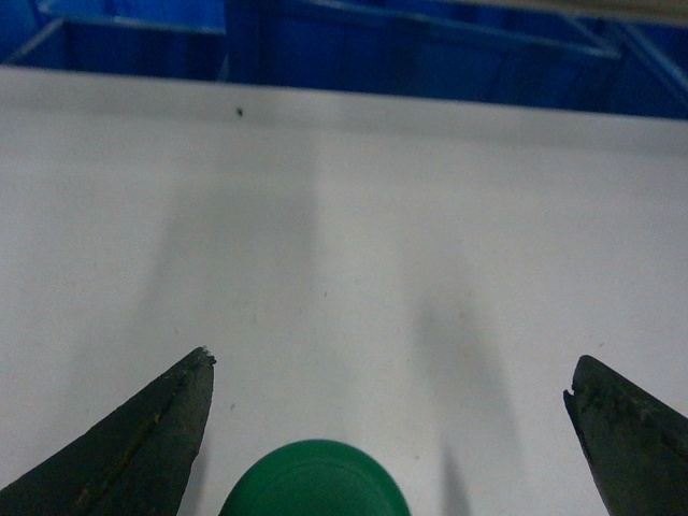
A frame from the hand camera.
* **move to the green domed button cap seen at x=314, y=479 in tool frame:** 1 inch left, 0 inches down, 1 inch back
